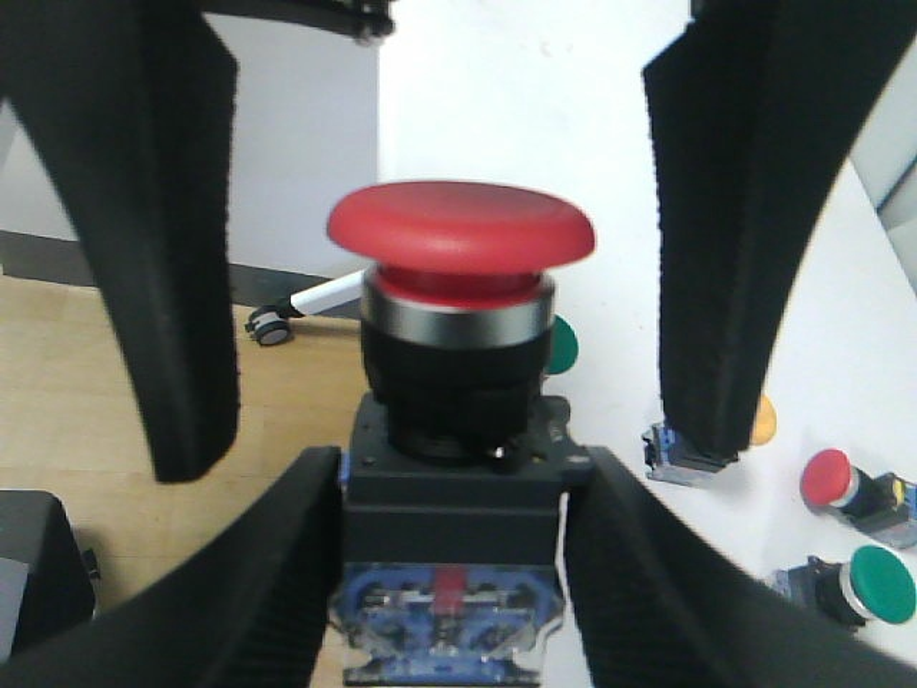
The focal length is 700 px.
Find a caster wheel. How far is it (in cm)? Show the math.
Location: (265, 326)
Endpoints: (253, 311), (282, 343)
Span in pixels = sqrt((282 - 253)^2 + (343 - 311)^2) = 43 px
True span ≈ 7.8 cm
Depth = focal length * true span / span in pixels = 700 * 7.8 / 43 = 127.0 cm
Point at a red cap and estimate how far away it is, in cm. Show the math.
Location: (828, 472)
Endpoints: (827, 449), (827, 505)
Span in pixels = 505 - 449 = 56 px
True span ≈ 3.6 cm
Depth = focal length * true span / span in pixels = 700 * 3.6 / 56 = 45.0 cm
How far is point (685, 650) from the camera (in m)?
0.065
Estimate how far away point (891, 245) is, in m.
0.631
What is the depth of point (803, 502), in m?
0.452
